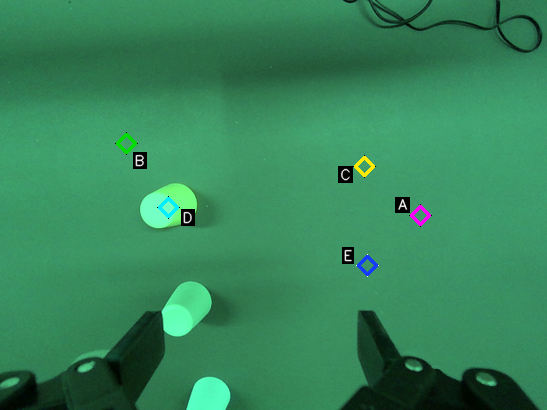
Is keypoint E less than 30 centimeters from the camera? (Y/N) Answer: N
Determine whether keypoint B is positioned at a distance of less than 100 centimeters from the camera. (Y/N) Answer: Y
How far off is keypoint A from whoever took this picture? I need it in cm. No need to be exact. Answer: 57 centimeters
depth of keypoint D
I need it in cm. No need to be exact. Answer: 52 centimeters
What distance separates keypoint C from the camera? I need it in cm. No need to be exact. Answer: 57 centimeters
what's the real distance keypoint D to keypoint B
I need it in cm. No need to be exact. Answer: 17 centimeters
